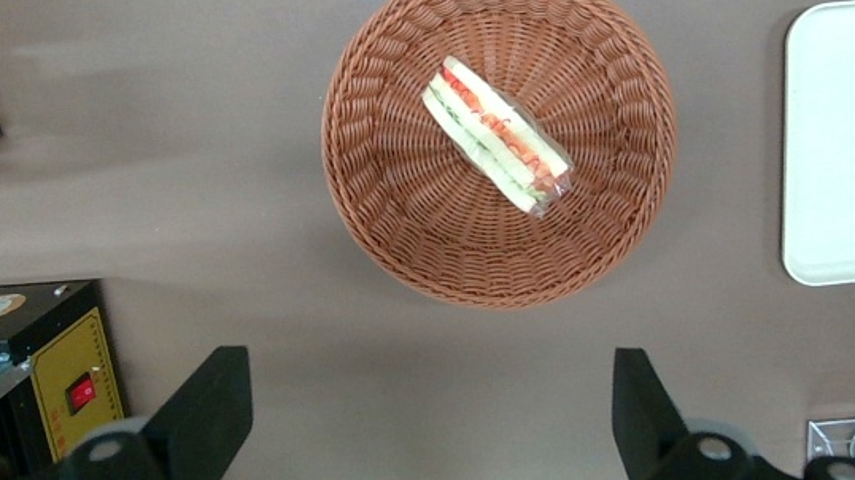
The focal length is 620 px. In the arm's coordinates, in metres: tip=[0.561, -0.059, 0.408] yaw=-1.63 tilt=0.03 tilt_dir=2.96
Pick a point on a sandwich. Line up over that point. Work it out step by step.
Sandwich: pixel (498, 132)
Going straight down, the gripper lands at: (466, 145)
Offset right in the image ≈ 0.024 m
Offset up in the image ≈ 0.010 m
Image right, in the arm's axes = (cos(yaw), sin(yaw)) = (cos(-1.63), sin(-1.63)) = (-0.059, -0.998)
Image up, in the arm's axes = (-sin(yaw), cos(yaw)) = (0.998, -0.059)
Move = offset right * image right + offset up * image up = 0.024 * (-0.059, -0.998) + 0.010 * (0.998, -0.059) = (0.009, -0.025) m
Goal = tip + move = (0.561, -0.059) + (0.009, -0.025) = (0.570, -0.084) m
Length of the move = sqrt(0.009^2 + (-0.025)^2) = 0.027 m
Lined up to begin with (within 0.02 m)? 0.027 >= 0.02, so no
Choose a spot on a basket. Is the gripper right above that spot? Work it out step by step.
Basket: pixel (386, 216)
Going straight down, the gripper lands at: (466, 145)
Offset right in the image ≈ -0.074 m
Offset up in the image ≈ -0.075 m
Image right, in the arm's axes = (cos(yaw), sin(yaw)) = (cos(-1.63), sin(-1.63)) = (-0.059, -0.998)
Image up, in the arm's axes = (-sin(yaw), cos(yaw)) = (0.998, -0.059)
Move = offset right * image right + offset up * image up = -0.074 * (-0.059, -0.998) + (-0.075) * (0.998, -0.059) = (-0.070, 0.078) m
Goal = tip + move = (0.561, -0.059) + (-0.070, 0.078) = (0.491, 0.019) m
Length of the move = sqrt((-0.070)^2 + 0.078^2) = 0.105 m
Lined up (within 0.02 m)? 0.105 >= 0.02, so no
